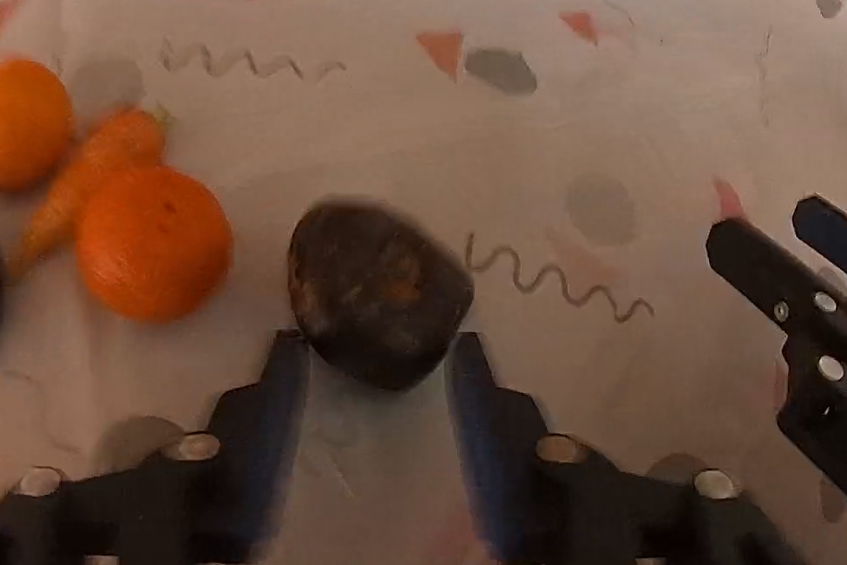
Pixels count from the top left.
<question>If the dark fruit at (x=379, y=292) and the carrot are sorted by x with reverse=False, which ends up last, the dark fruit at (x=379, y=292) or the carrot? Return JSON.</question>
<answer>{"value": "the dark fruit"}</answer>
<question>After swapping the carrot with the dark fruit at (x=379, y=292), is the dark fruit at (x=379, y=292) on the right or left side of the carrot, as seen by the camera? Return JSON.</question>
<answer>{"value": "left"}</answer>
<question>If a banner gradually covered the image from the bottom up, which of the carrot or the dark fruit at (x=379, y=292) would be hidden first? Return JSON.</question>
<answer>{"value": "the dark fruit"}</answer>
